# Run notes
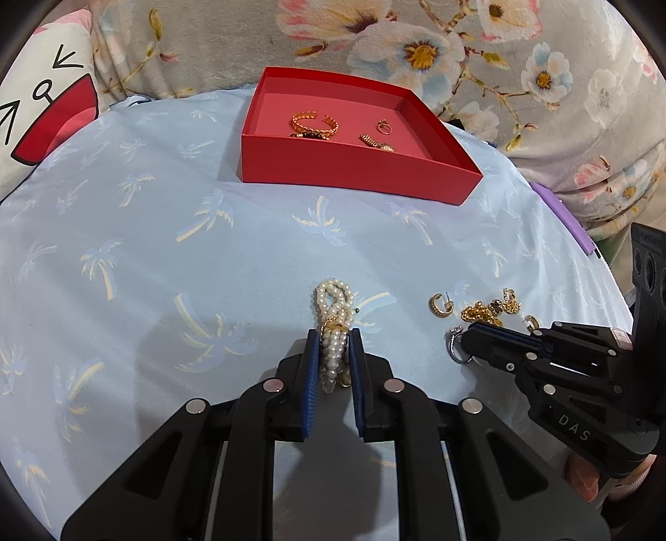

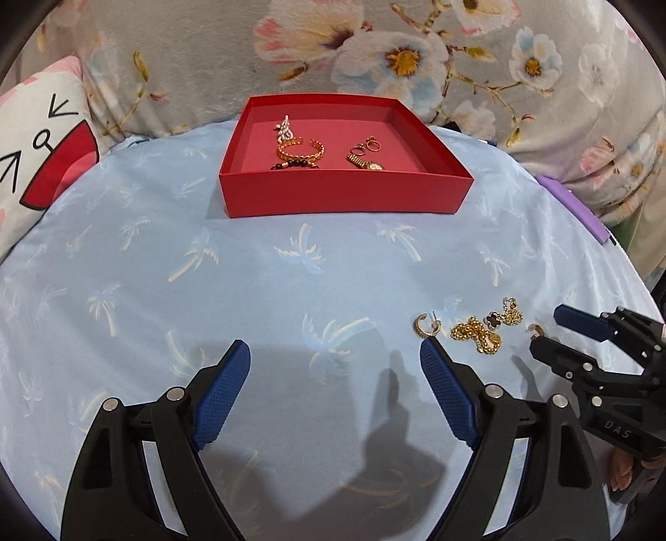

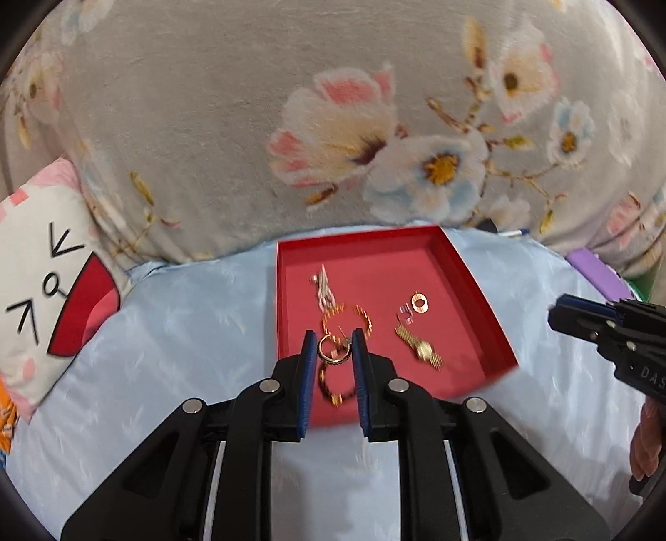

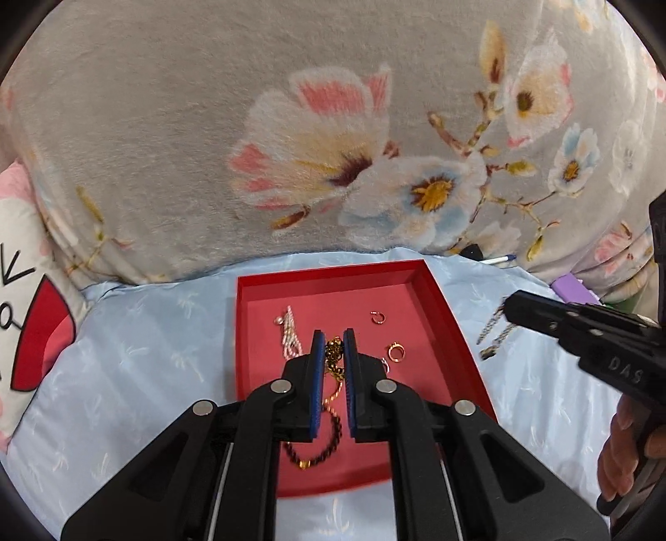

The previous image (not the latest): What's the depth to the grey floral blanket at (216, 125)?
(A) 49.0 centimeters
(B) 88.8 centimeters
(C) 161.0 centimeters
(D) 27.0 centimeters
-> (D) 27.0 centimeters
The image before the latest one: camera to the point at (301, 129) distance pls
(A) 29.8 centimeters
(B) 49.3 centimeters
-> (A) 29.8 centimeters
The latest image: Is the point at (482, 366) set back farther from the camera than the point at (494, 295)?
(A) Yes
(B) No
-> (B) No
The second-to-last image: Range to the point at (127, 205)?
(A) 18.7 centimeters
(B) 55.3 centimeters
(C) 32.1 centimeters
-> (C) 32.1 centimeters
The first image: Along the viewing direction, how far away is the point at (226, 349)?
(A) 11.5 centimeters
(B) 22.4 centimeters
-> (A) 11.5 centimeters
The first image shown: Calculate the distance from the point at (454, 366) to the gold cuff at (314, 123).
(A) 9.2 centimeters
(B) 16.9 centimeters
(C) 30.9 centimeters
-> (C) 30.9 centimeters
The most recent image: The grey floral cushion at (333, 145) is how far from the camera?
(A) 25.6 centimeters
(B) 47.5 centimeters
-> (A) 25.6 centimeters
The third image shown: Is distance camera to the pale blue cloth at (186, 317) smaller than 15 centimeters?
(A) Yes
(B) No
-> (B) No
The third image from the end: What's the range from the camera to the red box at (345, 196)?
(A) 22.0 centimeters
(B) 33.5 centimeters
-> (A) 22.0 centimeters
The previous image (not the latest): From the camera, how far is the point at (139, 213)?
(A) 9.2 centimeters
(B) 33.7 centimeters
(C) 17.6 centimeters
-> (B) 33.7 centimeters
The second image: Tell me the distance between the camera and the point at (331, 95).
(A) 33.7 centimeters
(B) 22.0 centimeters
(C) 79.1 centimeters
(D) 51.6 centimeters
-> (A) 33.7 centimeters
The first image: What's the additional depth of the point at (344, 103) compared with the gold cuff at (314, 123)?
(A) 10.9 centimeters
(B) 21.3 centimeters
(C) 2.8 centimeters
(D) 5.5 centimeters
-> (D) 5.5 centimeters
